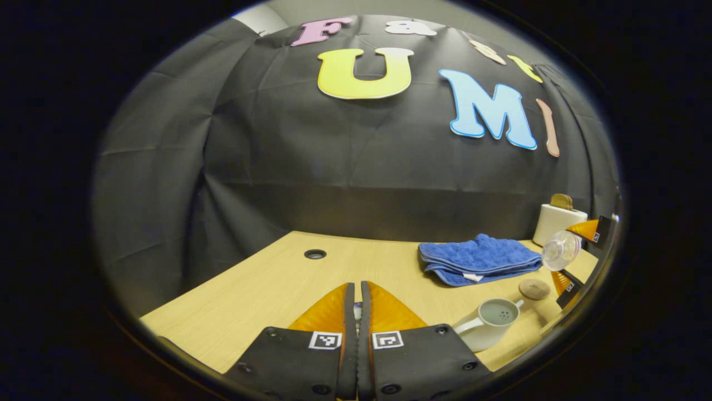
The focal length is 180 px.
[request] In this picture, how far from the camera is the spot at pixel <490, 270>?
Options: 53.3 cm | 28.1 cm
[reply] 28.1 cm
[request] Along the viewing direction, how far away is the spot at pixel <456, 136>?
Options: 25.8 cm | 44.2 cm
[reply] 44.2 cm
[request] camera to the spot at pixel <366, 113> distance pls
Options: 99.3 cm | 210.1 cm | 444.5 cm | 46.9 cm
[reply] 46.9 cm
